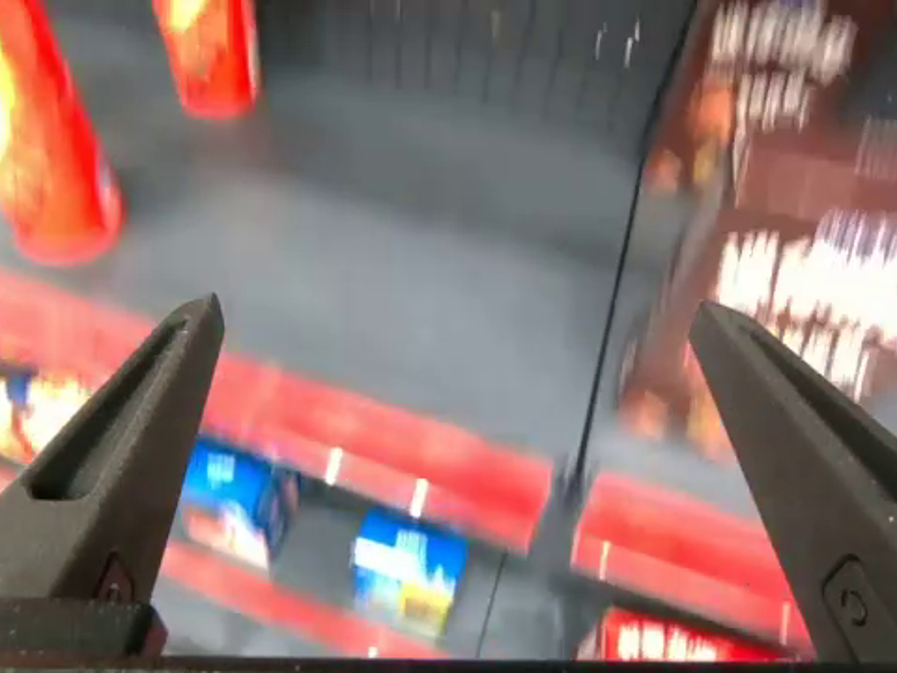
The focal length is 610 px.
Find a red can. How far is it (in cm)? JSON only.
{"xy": [193, 40], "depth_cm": 43.9}
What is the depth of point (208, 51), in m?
0.445
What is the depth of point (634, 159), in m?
0.456
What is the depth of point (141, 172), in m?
0.414
